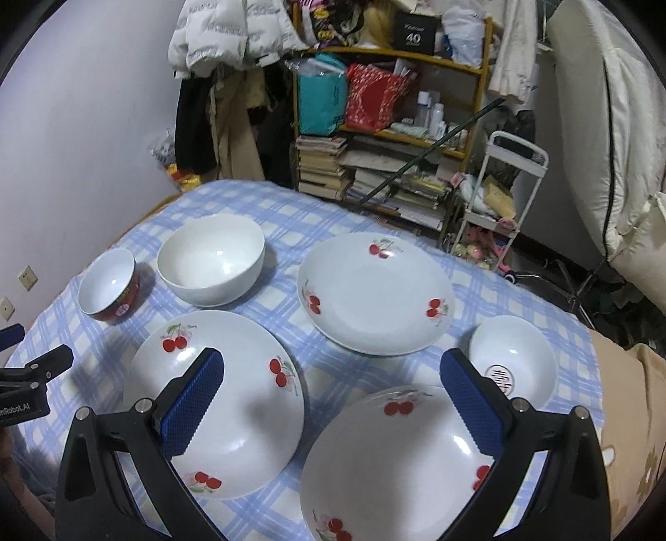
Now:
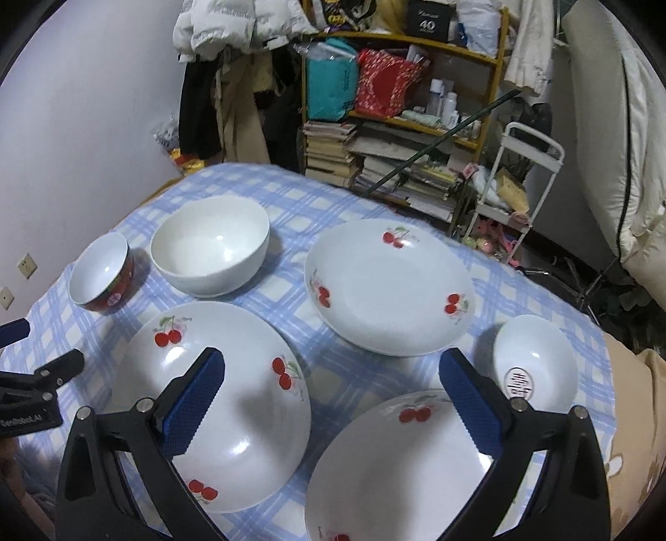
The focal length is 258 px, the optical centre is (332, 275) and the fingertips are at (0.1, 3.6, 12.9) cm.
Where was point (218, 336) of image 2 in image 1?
[220, 340]
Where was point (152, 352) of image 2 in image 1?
[160, 357]
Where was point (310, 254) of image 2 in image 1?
[302, 266]
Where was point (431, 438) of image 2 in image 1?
[416, 431]
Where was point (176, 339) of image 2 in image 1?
[182, 345]
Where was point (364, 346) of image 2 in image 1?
[352, 348]
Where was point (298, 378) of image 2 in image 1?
[293, 376]
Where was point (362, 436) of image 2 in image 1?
[350, 427]
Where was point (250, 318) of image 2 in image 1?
[249, 324]
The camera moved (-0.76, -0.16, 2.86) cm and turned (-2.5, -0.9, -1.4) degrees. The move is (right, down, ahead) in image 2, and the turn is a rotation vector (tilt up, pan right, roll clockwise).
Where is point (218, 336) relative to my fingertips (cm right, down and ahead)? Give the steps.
Match in image 1: (220, 340)
Lens distortion: too large to triangulate
Depth: about 21.9 cm
Right of the camera: about -10.6 cm
Down from the camera: about 5.7 cm
From the fingertips = (right, down, depth) - fingertips = (-10.6, 5.7, 21.9) - (0.1, 3.6, 12.9) = (-10.7, 2.1, 9.0) cm
Between the fingers? no
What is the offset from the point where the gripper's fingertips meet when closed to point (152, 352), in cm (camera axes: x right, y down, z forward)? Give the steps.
Match in image 1: (160, 357)
Lens distortion: noticeable, but triangulation still works here
With the camera's turn undone = (160, 357) rotated by (2.5, 0.9, 1.4) degrees = (166, 340)
Parallax in x = 166 - 152 = 14 px
Pixels from centre = 166 - 332 = -166 px
Depth = (focal length * move right - pixels from centre * move ahead) / parallax = (258 * (-0.76) - (-166) * 2.86) / 14 = (-196.08 - (-474.76)) / 14 = 278.68 / 14 = 19.9 cm
Right of the camera: about -17.6 cm
Down from the camera: about 7.6 cm
From the fingertips = (right, down, depth) - fingertips = (-17.6, 7.6, 19.9) - (0.1, 3.6, 12.9) = (-17.7, 4.0, 7.0) cm
Between the fingers? no
